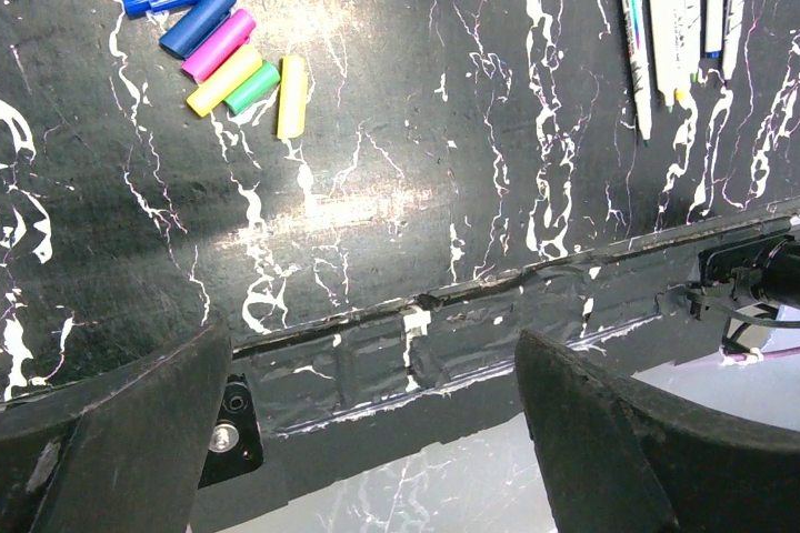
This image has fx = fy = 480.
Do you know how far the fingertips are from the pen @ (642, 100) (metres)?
0.313m
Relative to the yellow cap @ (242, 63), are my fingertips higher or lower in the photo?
lower
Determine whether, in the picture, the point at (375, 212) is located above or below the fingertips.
above
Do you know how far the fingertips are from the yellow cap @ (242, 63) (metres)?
0.163m
